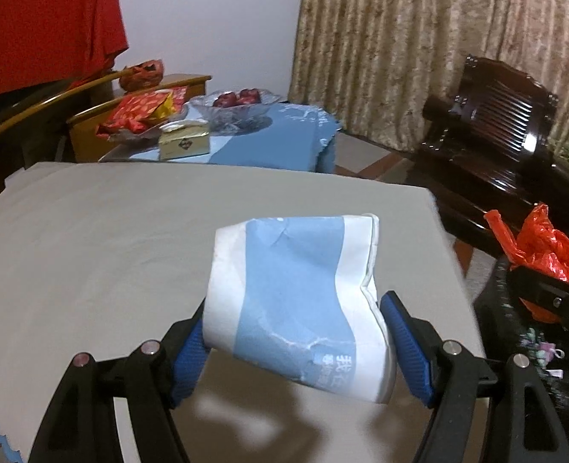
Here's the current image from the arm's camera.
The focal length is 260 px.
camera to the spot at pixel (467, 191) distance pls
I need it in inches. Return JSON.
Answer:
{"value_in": 40.4}
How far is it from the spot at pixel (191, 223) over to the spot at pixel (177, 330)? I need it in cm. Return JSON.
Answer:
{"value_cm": 32.2}
